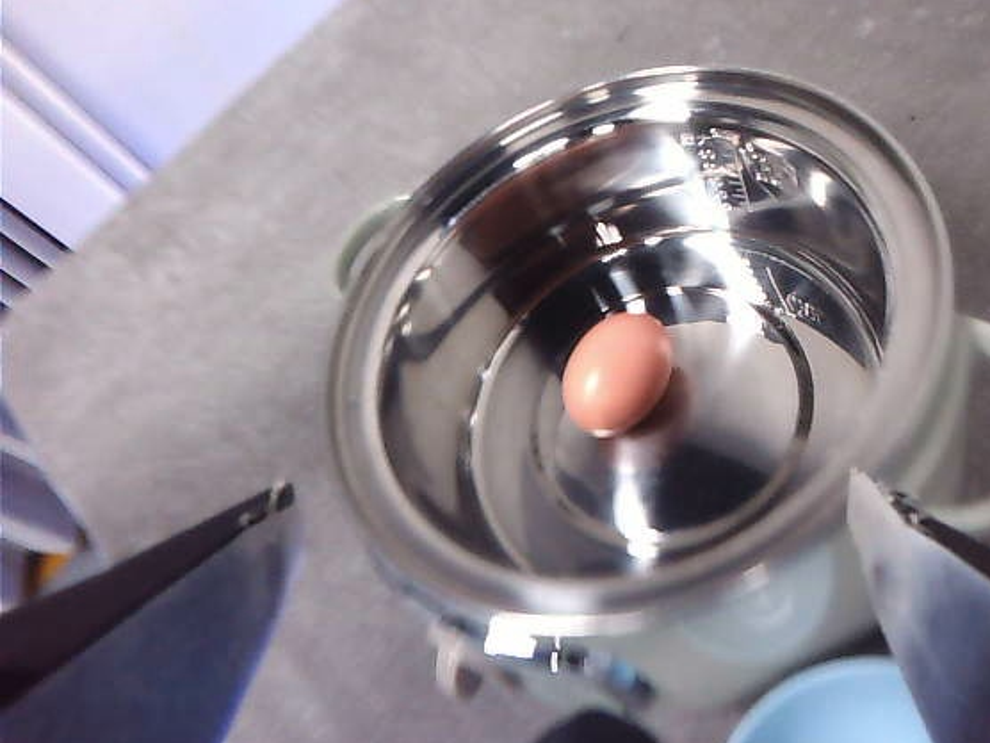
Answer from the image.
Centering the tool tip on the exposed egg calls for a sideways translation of 15mm to the right.
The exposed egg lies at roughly 335mm from the camera.
